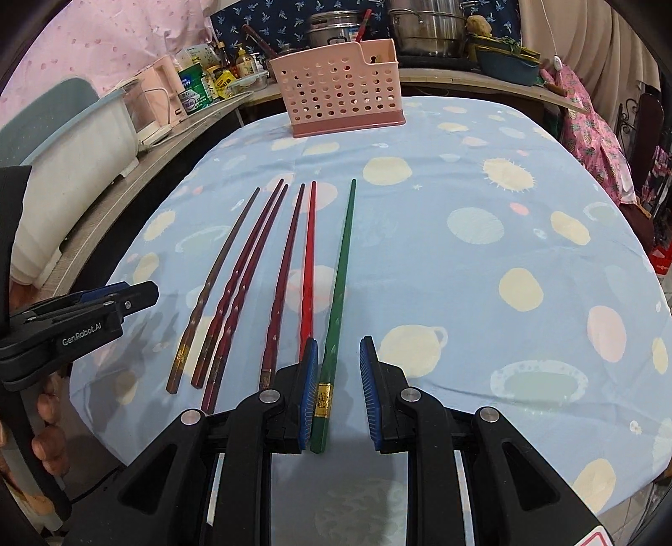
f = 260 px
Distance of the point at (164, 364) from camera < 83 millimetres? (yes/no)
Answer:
no
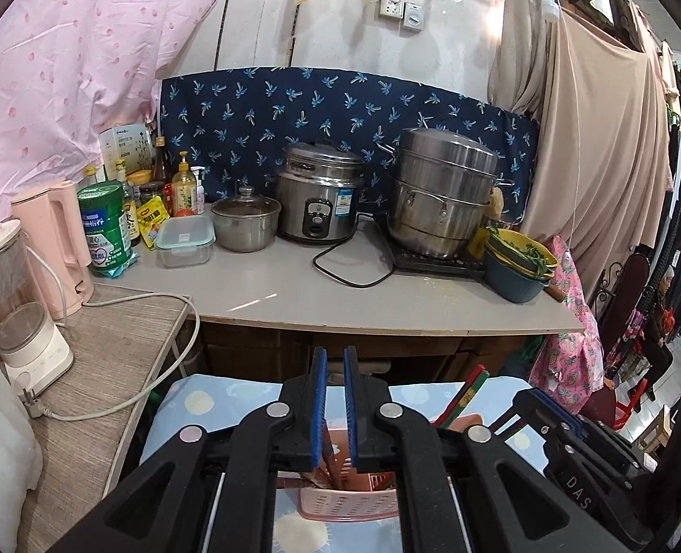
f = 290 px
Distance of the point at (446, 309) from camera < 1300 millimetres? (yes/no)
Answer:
yes
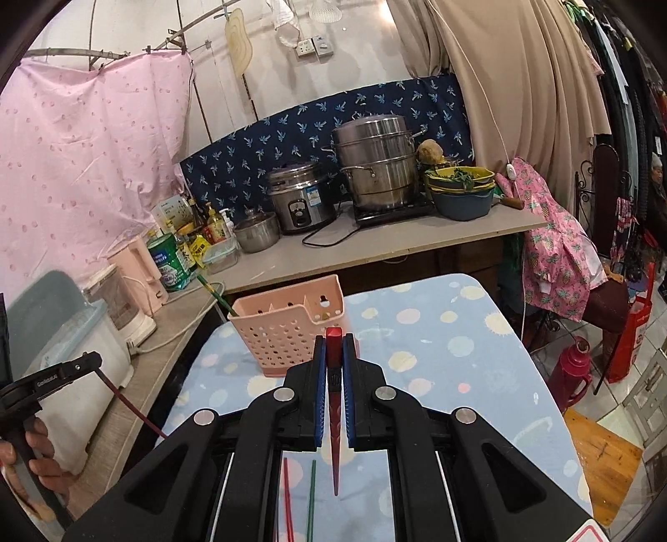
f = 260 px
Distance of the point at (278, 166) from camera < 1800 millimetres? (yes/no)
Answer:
yes
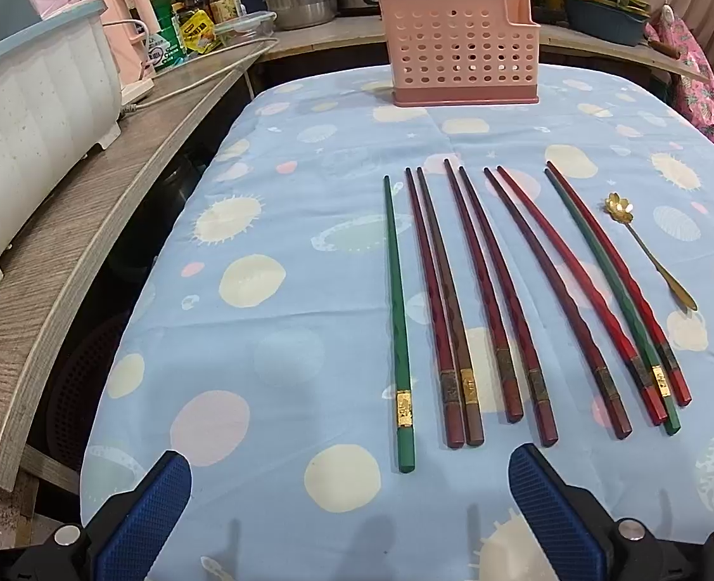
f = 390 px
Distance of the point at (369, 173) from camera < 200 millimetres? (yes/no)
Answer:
no
